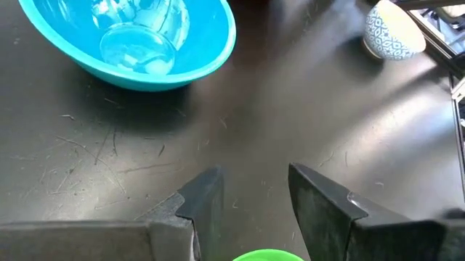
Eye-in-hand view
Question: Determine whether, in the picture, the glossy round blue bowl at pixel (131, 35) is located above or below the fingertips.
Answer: Above.

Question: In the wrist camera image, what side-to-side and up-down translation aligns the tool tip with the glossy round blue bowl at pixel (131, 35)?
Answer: 11.5 cm to the left and 6.7 cm up.

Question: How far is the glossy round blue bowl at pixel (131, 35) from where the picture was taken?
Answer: About 23.6 cm.

